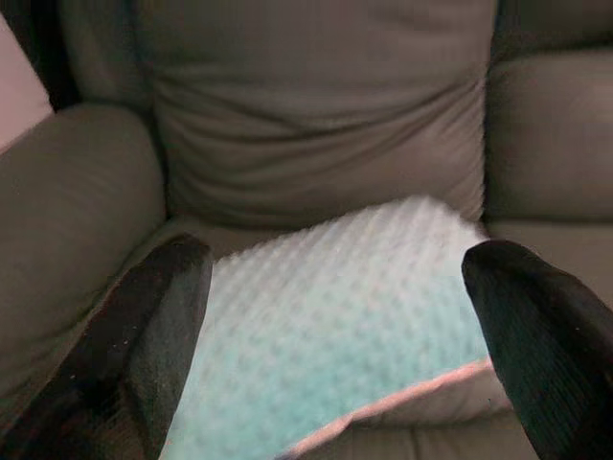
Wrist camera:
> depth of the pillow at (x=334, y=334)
~32.6 centimetres
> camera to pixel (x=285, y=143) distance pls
~54.6 centimetres
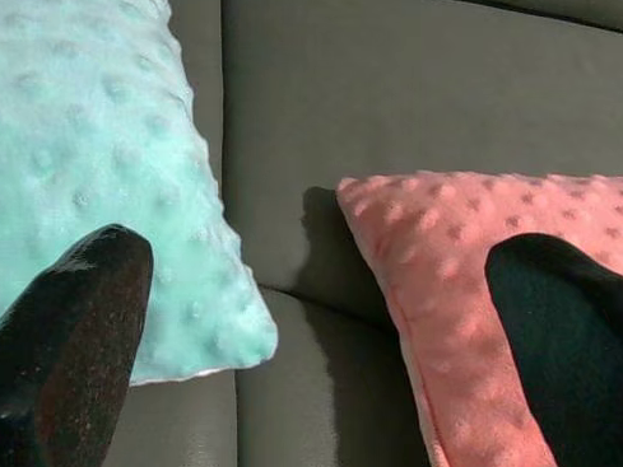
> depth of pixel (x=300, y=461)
~25.1 centimetres
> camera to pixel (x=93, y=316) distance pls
~7.1 centimetres
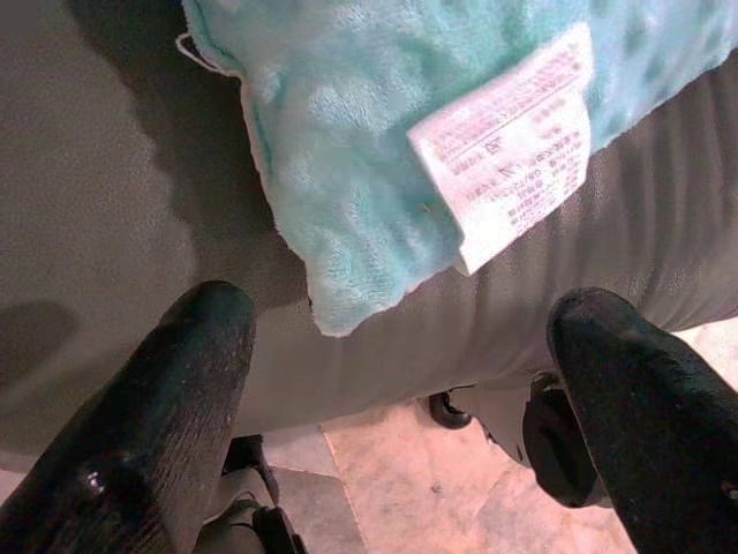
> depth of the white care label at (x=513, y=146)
~12.3 centimetres
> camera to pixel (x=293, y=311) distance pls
~17.5 centimetres
